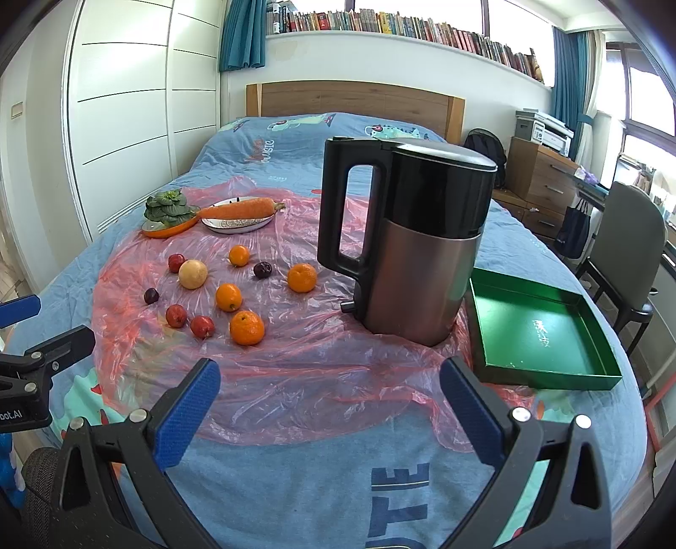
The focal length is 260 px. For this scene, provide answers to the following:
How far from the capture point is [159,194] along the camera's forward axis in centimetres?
53.9

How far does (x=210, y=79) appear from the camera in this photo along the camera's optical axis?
1.316 metres

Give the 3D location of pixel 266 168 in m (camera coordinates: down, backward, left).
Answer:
(-0.488, -1.009, 0.270)

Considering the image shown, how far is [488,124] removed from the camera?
1387 mm

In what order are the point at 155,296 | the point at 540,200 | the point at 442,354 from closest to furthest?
the point at 442,354
the point at 155,296
the point at 540,200

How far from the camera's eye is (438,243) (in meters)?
0.236

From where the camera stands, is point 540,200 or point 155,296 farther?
point 540,200

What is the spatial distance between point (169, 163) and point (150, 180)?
19.4 centimetres

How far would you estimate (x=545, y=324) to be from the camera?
0.331 m

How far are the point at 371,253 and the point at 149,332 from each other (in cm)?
32.4

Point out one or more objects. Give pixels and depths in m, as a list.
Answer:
- kettle (406, 241): 0.250 m
- empty green tray (545, 334): 0.314 m

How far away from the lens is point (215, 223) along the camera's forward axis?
1.798ft

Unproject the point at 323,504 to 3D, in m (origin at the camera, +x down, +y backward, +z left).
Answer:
(0.193, -0.166, 0.006)

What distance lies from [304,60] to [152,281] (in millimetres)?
1853

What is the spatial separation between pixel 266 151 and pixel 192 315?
1063 millimetres

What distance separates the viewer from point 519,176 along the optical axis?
54.02 inches

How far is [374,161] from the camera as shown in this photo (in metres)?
0.224

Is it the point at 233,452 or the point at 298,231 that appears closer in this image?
the point at 233,452
